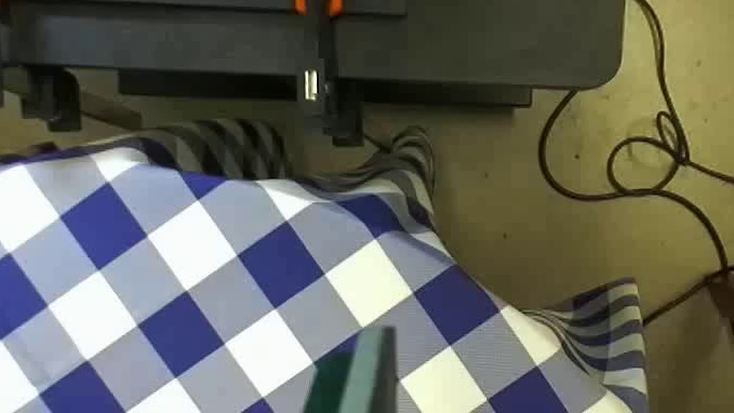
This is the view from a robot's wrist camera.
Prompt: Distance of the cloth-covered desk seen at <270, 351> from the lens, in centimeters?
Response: 52.7cm

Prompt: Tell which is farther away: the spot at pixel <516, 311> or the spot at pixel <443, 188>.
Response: the spot at pixel <443, 188>

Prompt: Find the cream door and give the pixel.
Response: I don't see any cream door in this image.

